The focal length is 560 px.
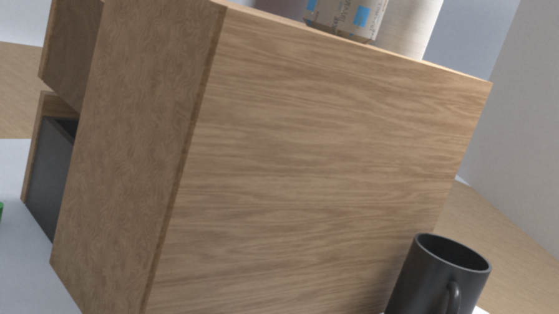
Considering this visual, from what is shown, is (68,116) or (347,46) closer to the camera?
(347,46)

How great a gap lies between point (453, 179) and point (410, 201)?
7.0cm

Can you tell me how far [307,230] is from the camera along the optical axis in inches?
18.35

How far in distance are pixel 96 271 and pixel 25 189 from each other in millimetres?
196

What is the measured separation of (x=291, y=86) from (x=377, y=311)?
0.32 meters

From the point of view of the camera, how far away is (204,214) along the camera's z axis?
1.263 ft

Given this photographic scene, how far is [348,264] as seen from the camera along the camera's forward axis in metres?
0.53

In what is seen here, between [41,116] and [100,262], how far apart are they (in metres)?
0.20

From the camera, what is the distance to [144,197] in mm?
388

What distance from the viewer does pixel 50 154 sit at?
21.31 inches

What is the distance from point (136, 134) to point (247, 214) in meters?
0.10

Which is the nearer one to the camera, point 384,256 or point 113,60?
point 113,60

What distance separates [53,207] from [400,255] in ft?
1.15

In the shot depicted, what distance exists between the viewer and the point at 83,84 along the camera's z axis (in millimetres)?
493

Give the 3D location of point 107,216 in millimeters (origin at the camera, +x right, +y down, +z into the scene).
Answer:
(-132, 46, 426)

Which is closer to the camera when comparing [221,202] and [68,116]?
[221,202]

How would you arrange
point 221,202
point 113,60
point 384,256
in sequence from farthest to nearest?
point 384,256 > point 113,60 > point 221,202

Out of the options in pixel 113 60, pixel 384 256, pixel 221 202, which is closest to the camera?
pixel 221 202

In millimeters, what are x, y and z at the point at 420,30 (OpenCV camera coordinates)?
(135, -121, 534)

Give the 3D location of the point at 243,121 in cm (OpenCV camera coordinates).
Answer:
(-2.4, -2.4, 37.5)

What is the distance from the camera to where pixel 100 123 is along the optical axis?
44.3 cm

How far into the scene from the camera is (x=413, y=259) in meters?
0.54

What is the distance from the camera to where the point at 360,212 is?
50.5 cm
